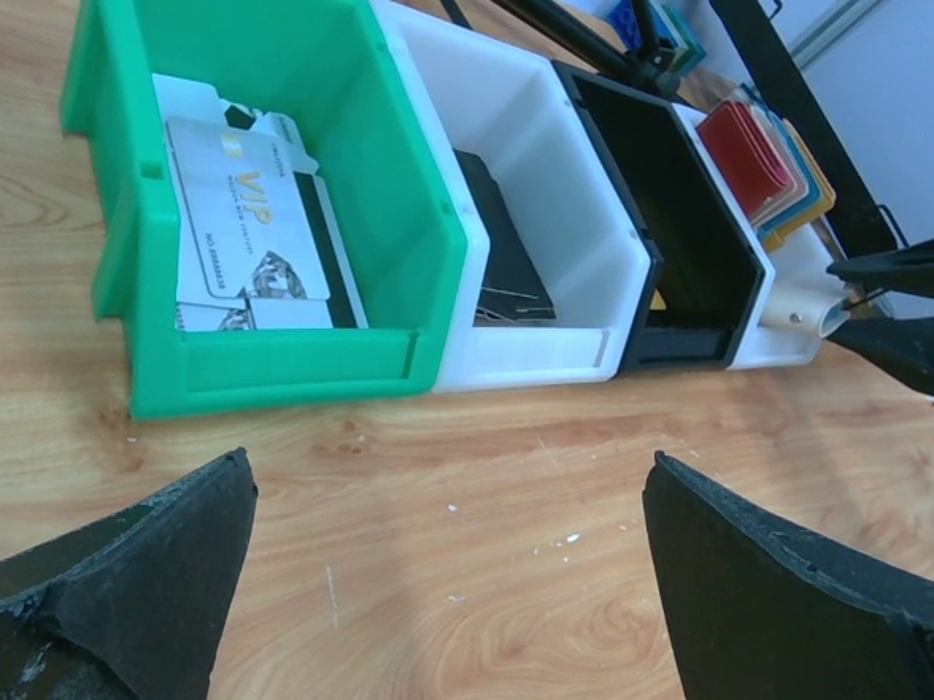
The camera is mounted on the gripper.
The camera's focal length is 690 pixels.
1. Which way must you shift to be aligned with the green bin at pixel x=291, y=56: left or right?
left
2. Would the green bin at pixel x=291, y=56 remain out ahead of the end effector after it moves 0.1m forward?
yes
